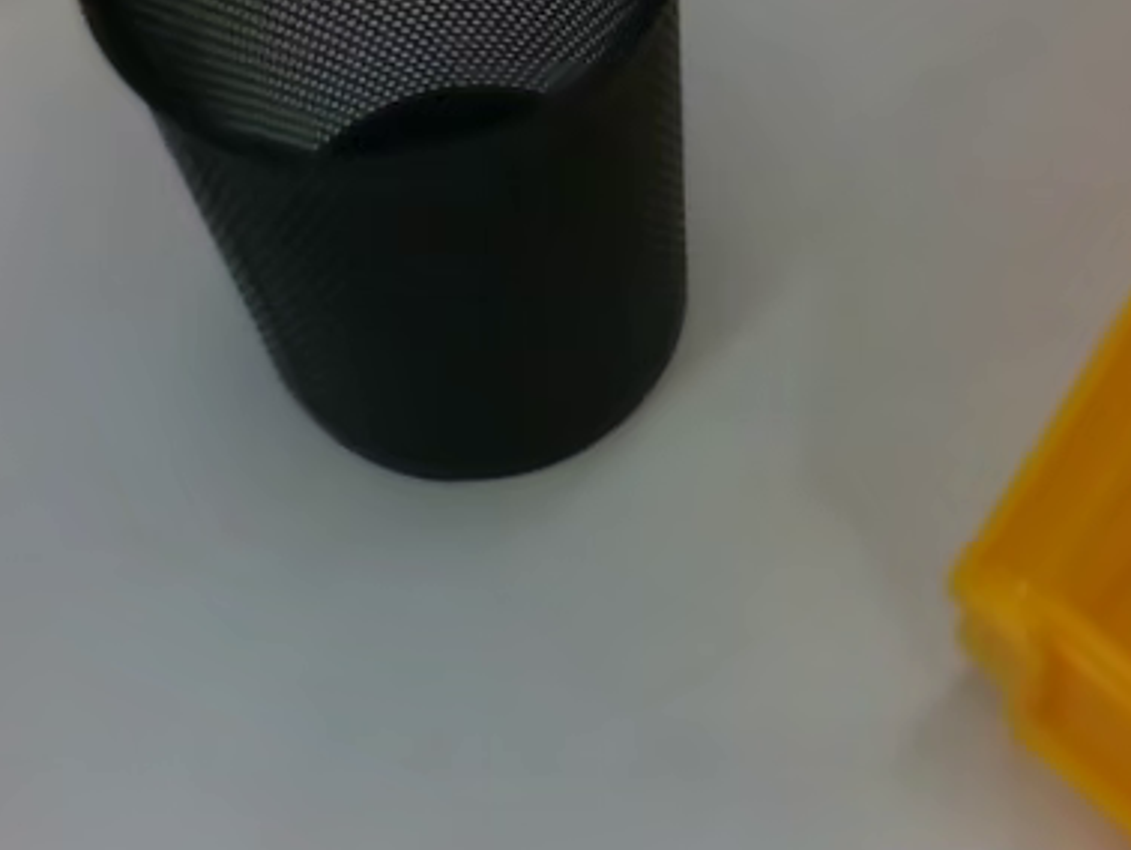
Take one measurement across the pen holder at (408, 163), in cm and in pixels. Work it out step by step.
Physical size ≈ 7.5 cm
Opposite edges: (160, 128), (680, 128)
Apparent size = 680 - 160 = 520 px
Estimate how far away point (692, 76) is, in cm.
35.5
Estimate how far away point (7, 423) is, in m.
0.33
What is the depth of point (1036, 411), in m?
0.32
